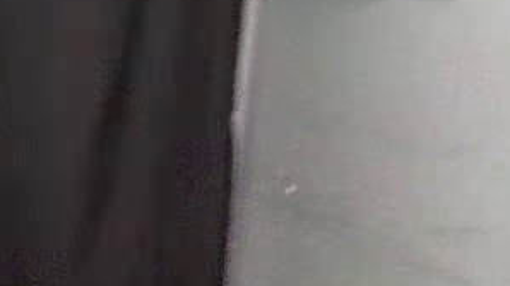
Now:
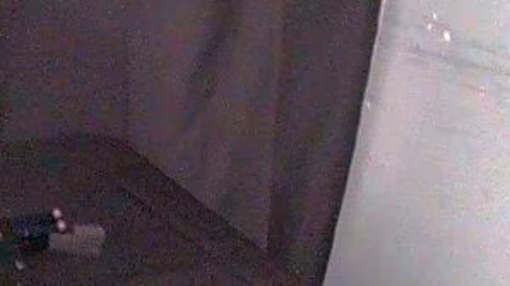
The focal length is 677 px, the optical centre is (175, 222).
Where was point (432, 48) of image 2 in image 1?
[279, 199]
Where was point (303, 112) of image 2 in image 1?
[181, 254]
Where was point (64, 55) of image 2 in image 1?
out of view
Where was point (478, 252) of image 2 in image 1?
out of view
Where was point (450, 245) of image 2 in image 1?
out of view
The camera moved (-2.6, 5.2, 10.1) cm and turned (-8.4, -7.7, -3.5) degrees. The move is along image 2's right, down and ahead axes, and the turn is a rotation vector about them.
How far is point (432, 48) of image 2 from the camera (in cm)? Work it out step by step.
In image 1: (279, 199)
Lens distortion: small
With the camera's turn undone = (279, 199) rotated by (8.4, 7.7, 3.5) degrees = (382, 106)
Shift in y = 106 − 48 = 58 px
Pixels from centre = 106 − 222 = -116 px
Depth = (focal length × move down − pixels from centre × move ahead) ÷ shift = (677 × 5.2 − (-116) × 10.1) ÷ 58 = (3520.4 − (-1171.6)) ÷ 58 = 4692 ÷ 58 = 80.9 cm
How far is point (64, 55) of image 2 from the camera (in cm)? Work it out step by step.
In image 1: out of view, so can't triangulate
Depth by eye ≈ 81.8 cm
